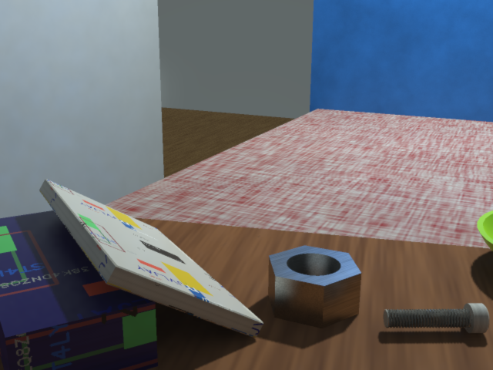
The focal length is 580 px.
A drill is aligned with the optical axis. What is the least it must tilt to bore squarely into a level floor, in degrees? approx. 73 degrees
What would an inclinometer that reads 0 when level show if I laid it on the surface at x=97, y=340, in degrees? approx. 90 degrees
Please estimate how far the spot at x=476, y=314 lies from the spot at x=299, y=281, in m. approx. 0.07 metres
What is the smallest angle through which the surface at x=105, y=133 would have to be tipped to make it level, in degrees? approx. 90 degrees
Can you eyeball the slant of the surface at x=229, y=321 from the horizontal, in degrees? approx. 90 degrees
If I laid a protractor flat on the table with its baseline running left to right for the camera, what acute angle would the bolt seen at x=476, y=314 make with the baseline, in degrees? approx. 1 degree
